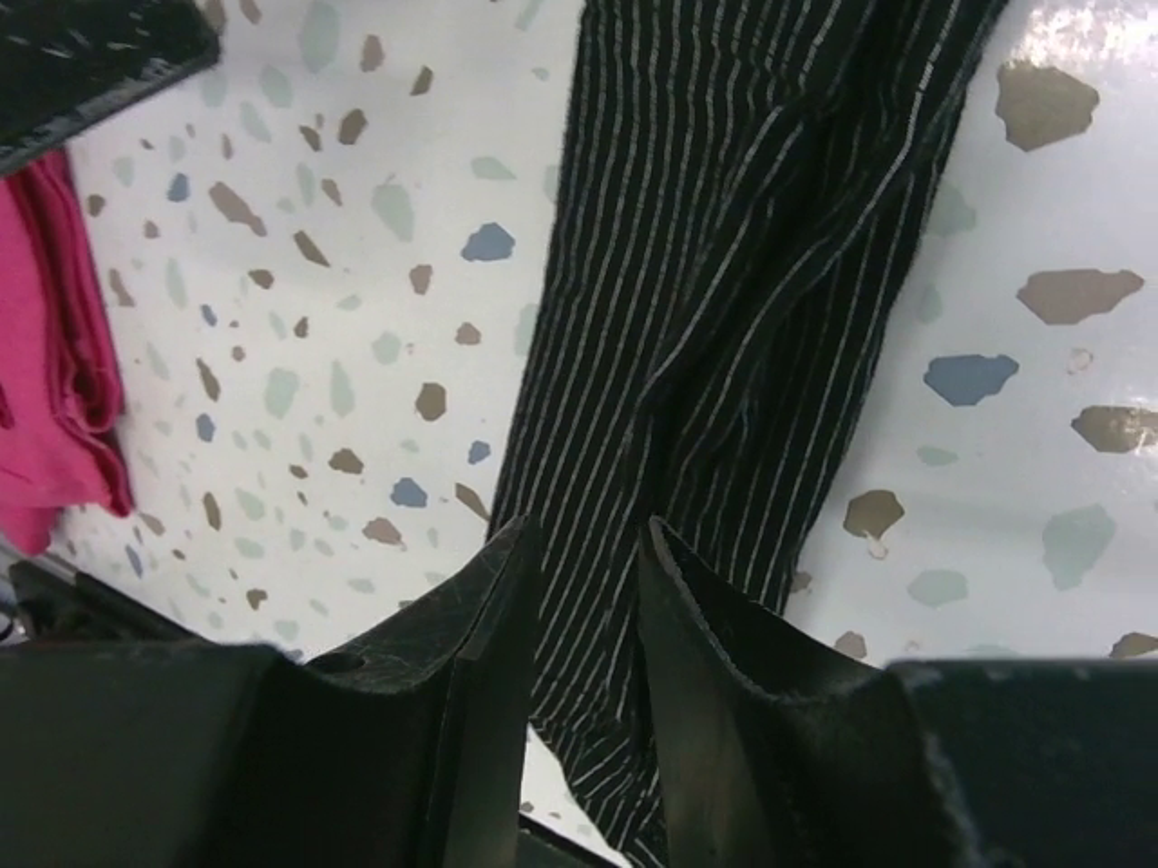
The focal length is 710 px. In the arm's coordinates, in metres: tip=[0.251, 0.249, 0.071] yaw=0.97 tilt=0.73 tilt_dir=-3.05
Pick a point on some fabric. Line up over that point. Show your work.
Fabric: pixel (757, 145)
Where the gripper would land: (674, 463)
Offset right in the picture ≈ 0.019 m
Offset up in the picture ≈ 0.077 m
Picture right, in the arm's axes = (cos(yaw), sin(yaw)) = (cos(0.97), sin(0.97)) = (0.565, 0.825)
Picture up, in the arm's axes = (-sin(yaw), cos(yaw)) = (-0.825, 0.565)
Move = offset right * picture right + offset up * picture up = 0.019 * (0.565, 0.825) + 0.077 * (-0.825, 0.565) = (-0.053, 0.059) m
Goal = tip + move = (0.251, 0.249) + (-0.053, 0.059) = (0.198, 0.308) m
Length of the move = sqrt((-0.053)^2 + 0.059^2) = 0.079 m
Already lined up (within 0.02 m)? 0.079 >= 0.02, so no
